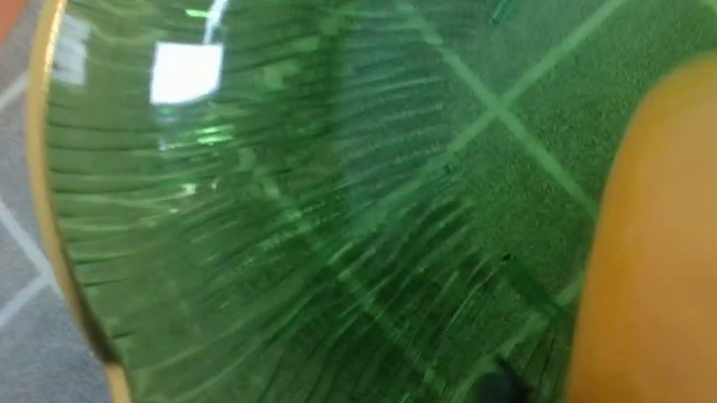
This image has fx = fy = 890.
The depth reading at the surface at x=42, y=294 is 20.9cm.
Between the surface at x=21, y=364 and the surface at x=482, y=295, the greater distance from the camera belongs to the surface at x=21, y=364.
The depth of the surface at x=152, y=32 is 17.9cm.
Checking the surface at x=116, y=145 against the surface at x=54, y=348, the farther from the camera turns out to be the surface at x=54, y=348.
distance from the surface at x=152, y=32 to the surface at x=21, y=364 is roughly 8.3cm
